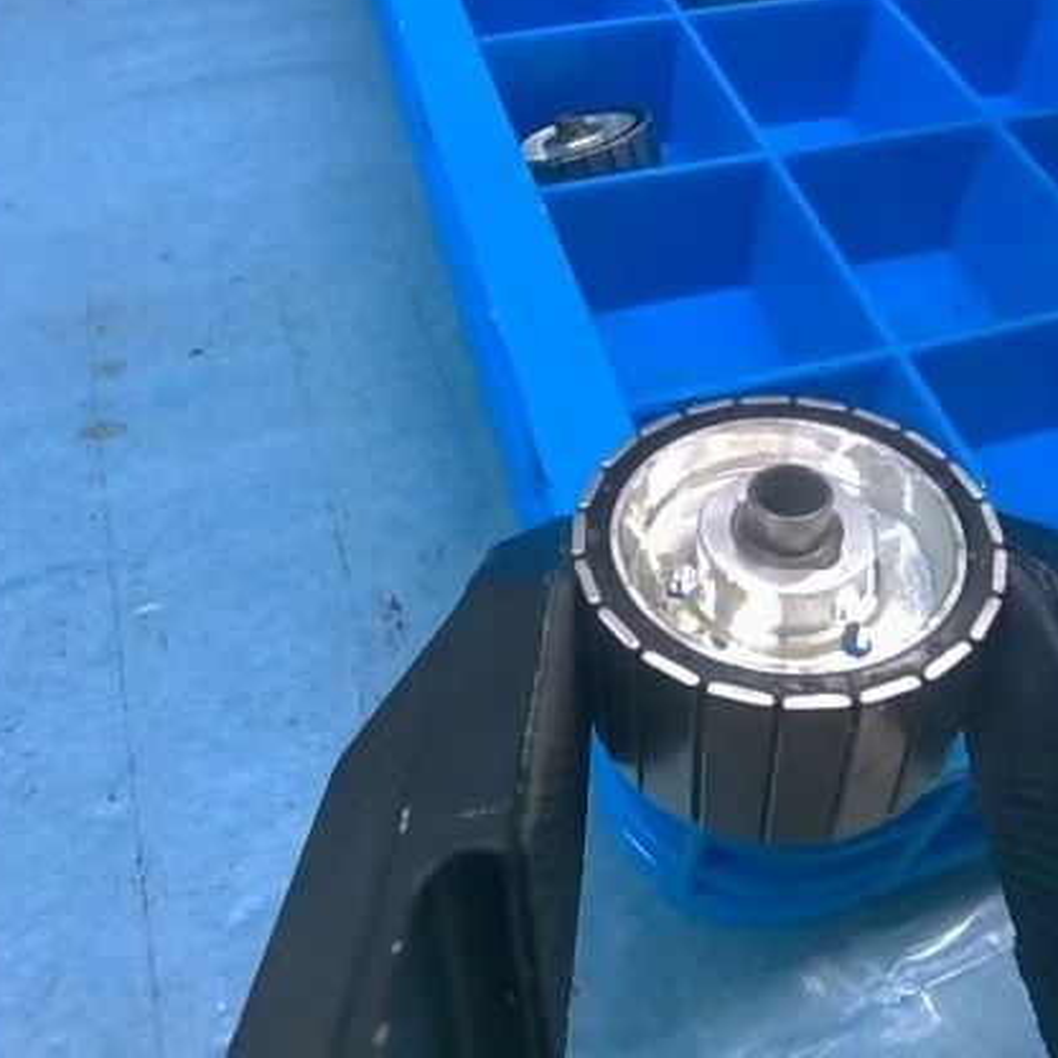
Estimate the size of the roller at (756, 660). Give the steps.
Actual size ≈ 4.0 cm
Edge pixels: (699, 828), (843, 406)
Size in the image = √((843 − 699)² + (828 − 406)²) = 446 px
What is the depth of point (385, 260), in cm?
23.4
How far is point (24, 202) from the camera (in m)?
0.24
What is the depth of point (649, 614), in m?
0.08
